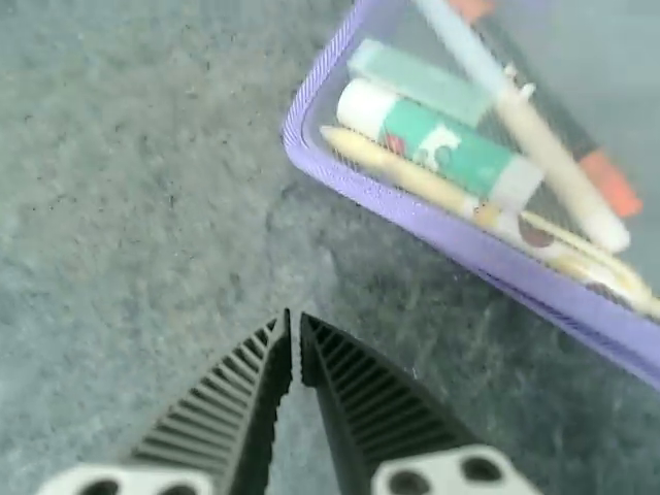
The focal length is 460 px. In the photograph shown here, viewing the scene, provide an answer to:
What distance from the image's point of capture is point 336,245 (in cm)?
18.9

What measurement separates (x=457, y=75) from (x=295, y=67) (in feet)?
0.25

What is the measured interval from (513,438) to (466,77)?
14.1 cm

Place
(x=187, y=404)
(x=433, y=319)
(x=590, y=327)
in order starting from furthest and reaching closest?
(x=433, y=319)
(x=590, y=327)
(x=187, y=404)

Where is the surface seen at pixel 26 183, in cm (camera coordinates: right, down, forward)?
(-15.4, -3.3, 23.8)

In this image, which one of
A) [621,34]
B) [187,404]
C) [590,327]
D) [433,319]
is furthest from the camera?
[621,34]

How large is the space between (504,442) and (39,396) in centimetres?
18.6

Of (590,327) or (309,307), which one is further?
(309,307)

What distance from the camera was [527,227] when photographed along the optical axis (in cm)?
16.5

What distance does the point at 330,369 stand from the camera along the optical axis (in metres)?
0.11

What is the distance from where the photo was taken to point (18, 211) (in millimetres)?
233

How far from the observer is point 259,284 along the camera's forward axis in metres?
0.19

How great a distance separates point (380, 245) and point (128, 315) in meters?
0.11

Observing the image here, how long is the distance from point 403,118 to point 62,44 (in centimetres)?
21.2

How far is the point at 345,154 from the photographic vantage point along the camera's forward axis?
7.43 inches

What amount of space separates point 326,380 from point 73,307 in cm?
15.3

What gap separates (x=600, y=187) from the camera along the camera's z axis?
17.2 cm

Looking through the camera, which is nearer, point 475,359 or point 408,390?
point 408,390

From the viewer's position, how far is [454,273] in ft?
0.57

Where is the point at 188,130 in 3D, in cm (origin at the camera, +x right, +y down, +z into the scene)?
(-6.8, -5.7, 22.6)

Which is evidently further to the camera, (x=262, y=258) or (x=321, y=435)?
(x=262, y=258)

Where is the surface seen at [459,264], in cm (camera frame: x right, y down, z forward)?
(5.0, 0.6, 17.6)

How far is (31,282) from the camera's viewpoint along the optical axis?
218 mm
